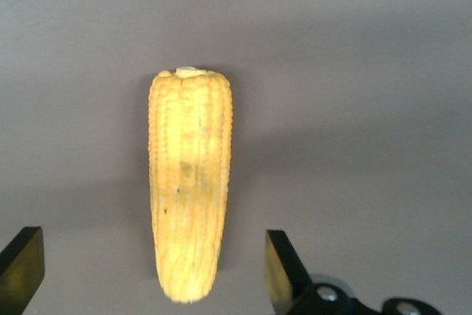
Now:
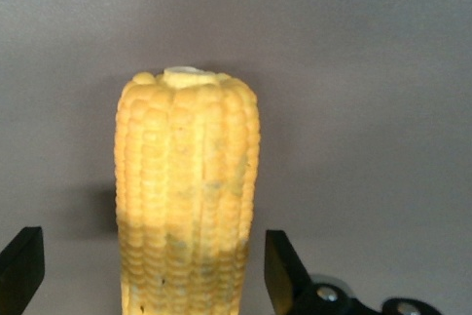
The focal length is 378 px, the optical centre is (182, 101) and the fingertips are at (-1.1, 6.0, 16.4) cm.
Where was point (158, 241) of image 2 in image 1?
[175, 165]
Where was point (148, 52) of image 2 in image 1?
[165, 59]
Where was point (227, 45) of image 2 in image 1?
[213, 54]
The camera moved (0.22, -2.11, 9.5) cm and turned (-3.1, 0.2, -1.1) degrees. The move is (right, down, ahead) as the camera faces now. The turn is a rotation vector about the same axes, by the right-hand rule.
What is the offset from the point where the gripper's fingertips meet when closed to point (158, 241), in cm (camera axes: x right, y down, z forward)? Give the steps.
Match in image 1: (175, 165)
Lens distortion: small
With the camera's turn undone = (175, 165) rotated by (3.1, -0.2, 1.1) degrees = (173, 144)
Parallax in y = 144 - 241 = -97 px
Pixels from centre = 144 - 101 = 43 px
Depth = (focal length * move down - pixels from centre * move ahead) / parallax = (378 * (-2.11) - 43 * 9.5) / (-97) = (-797.58 - 408.5) / (-97) = -1206.08 / (-97) = 12.4 cm
Right of the camera = (x - centre x) * depth / focal length = (158 - 182) * 12.4 / 378 = -0.8 cm
Down from the camera = (y - centre y) * depth / focal length = (241 - 101) * 12.4 / 378 = 4.6 cm
From the fingertips = (right, down, depth) - fingertips = (-0.8, 4.6, 12.4) - (-1.1, 6.0, 16.4) = (0.3, -1.4, -4.0) cm
Is that point where the fingertips would close? maybe
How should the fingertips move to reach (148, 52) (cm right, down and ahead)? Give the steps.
Match in image 1: (165, 59)
Lens distortion: small
With the camera's turn undone = (165, 59) rotated by (3.1, -0.2, 1.1) degrees = (165, 38)
Parallax in x = 165 - 148 = 17 px
Pixels from centre = 165 - 182 = -17 px
Depth = (focal length * move right - pixels from centre * move ahead) / parallax = (378 * 0.22 - (-17) * 9.5) / 17 = (83.16 - (-161.5)) / 17 = 244.66 / 17 = 14.4 cm
Right of the camera = (x - centre x) * depth / focal length = (148 - 182) * 14.4 / 378 = -1.3 cm
Down from the camera = (y - centre y) * depth / focal length = (52 - 101) * 14.4 / 378 = -1.9 cm
From the fingertips = (right, down, depth) - fingertips = (-1.3, -1.9, 14.4) - (-1.1, 6.0, 16.4) = (-0.2, -7.9, -2.0) cm
Is that point where the fingertips would close? no
